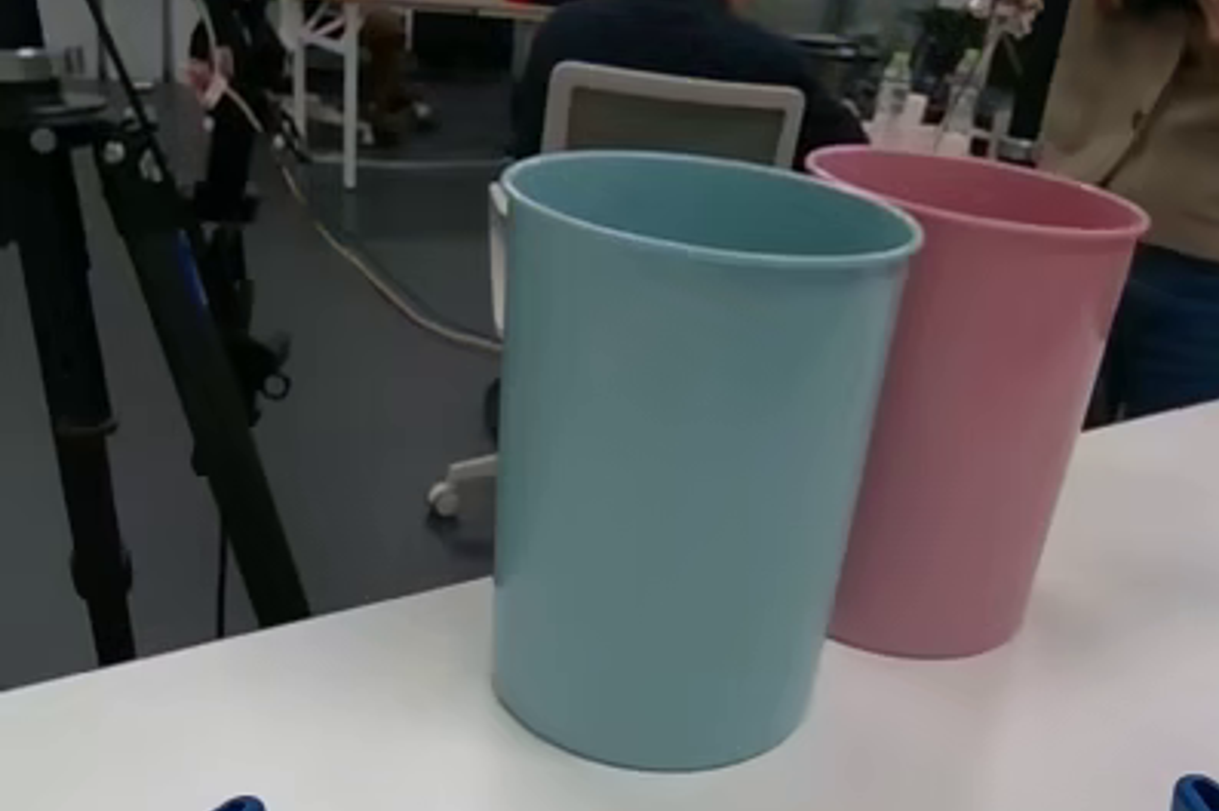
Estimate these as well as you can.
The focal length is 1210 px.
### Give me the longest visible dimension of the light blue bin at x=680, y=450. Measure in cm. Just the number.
25.2

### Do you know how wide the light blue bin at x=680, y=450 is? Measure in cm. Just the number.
13.4

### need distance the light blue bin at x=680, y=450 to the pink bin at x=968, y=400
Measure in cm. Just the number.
16.5

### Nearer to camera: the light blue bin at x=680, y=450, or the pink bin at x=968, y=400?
light blue bin

